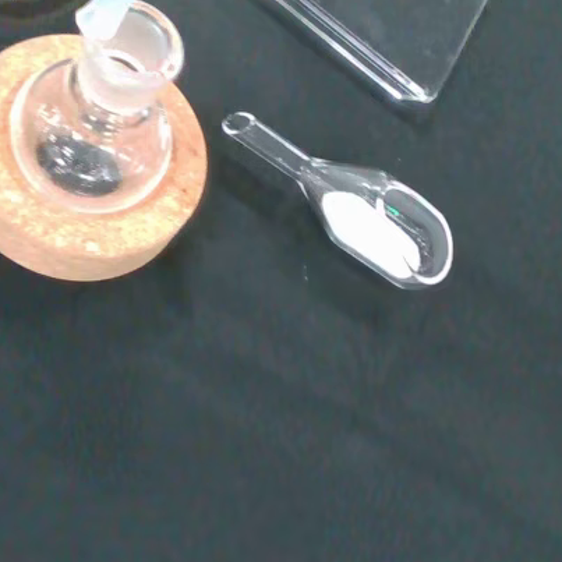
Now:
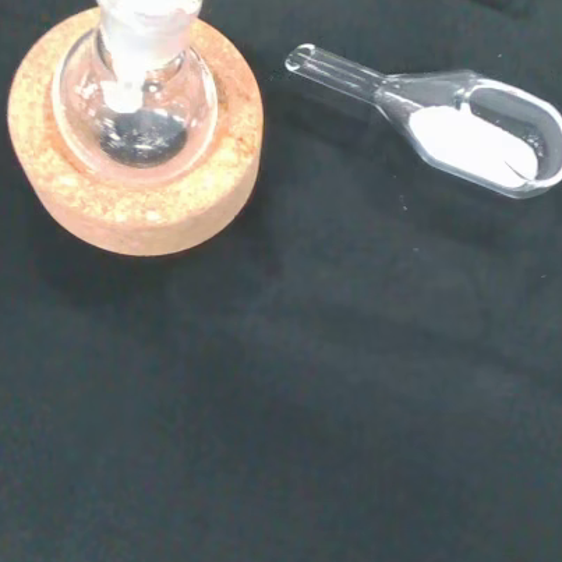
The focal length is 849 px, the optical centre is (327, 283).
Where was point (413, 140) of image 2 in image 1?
[323, 218]
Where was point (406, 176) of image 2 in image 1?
[311, 250]
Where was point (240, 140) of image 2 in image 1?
[184, 191]
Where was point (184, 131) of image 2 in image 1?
[132, 173]
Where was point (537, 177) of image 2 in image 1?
[420, 273]
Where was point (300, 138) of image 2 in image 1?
[223, 196]
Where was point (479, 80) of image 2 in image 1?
[391, 181]
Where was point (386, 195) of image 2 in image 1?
[292, 264]
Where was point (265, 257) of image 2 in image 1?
[177, 301]
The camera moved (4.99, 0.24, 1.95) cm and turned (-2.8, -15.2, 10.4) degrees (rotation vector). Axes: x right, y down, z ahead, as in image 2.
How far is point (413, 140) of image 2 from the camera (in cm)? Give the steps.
Same point in image 1: (323, 218)
Lens distortion: small
With the camera's turn undone = (323, 218) rotated by (2.8, 15.2, -10.4) degrees = (536, 154)
Parallax in x = 536 − 413 = 123 px
Pixels from centre = 536 − 327 = 209 px
Depth = (focal length × move right − pixels from centre × move ahead) ÷ parallax = (849 × 4.99 − 209 × 1.95) ÷ 123 = (4236.51 − 407.55) ÷ 123 = 3828.96 ÷ 123 = 31.1 cm
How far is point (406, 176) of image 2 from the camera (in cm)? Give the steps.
Same point in image 1: (311, 250)
Lens distortion: small
With the camera's turn undone = (311, 250) rotated by (2.8, 15.2, -10.4) degrees = (530, 189)
Parallax in x = 530 − 406 = 124 px
Pixels from centre = 530 − 327 = 203 px
Depth = (focal length × move right − pixels from centre × move ahead) ÷ parallax = (849 × 4.99 − 203 × 1.95) ÷ 124 = (4236.51 − 395.85) ÷ 124 = 3840.66 ÷ 124 = 31.0 cm
